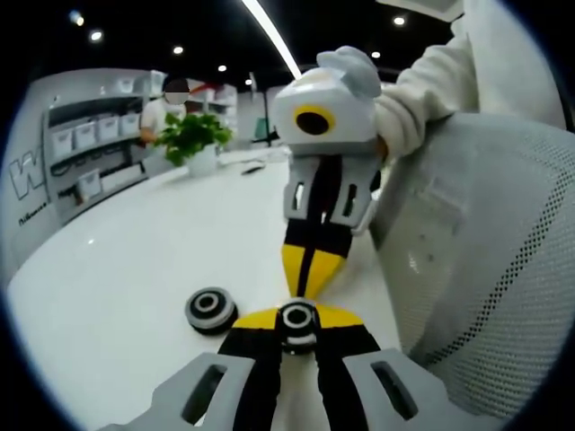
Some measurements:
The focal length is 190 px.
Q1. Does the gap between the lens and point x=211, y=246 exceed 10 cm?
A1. yep

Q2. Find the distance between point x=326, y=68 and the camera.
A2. ~10.5 cm

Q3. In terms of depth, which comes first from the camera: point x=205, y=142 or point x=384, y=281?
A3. point x=384, y=281

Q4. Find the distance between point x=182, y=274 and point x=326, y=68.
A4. ~24.3 cm

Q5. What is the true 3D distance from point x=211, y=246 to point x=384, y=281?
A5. ~21.5 cm

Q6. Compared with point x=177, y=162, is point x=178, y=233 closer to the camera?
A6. yep

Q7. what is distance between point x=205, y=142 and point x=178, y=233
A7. ~55.7 cm

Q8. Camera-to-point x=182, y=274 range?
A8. ~18.8 cm

